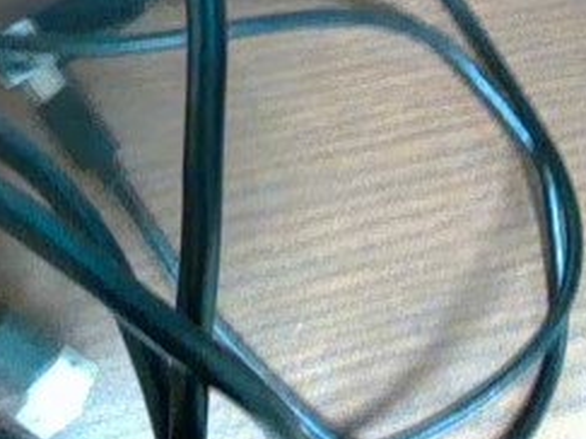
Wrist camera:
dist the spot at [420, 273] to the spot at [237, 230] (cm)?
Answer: 5.7 cm.
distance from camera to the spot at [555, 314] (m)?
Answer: 0.247 m.
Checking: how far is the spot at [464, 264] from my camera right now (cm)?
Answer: 23.7 cm.
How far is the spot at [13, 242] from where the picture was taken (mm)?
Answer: 181 mm.
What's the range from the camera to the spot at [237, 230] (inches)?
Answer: 8.1 in.
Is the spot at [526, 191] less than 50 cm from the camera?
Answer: Yes.
